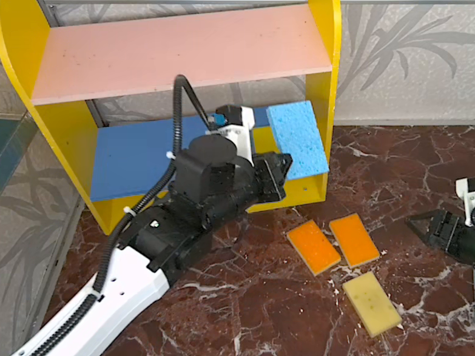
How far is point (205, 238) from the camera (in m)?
0.522
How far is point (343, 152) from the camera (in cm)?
117.7
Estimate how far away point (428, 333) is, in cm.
87.6
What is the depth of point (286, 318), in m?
0.898
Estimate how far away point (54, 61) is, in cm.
77.0
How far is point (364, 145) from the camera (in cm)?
119.5
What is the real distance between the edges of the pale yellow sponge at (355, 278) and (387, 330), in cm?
11.6
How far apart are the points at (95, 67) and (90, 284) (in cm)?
43.6
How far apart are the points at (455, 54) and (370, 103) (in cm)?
25.1
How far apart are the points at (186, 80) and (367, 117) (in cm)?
78.7
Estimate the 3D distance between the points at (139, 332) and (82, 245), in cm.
25.6
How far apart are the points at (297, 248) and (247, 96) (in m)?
0.456
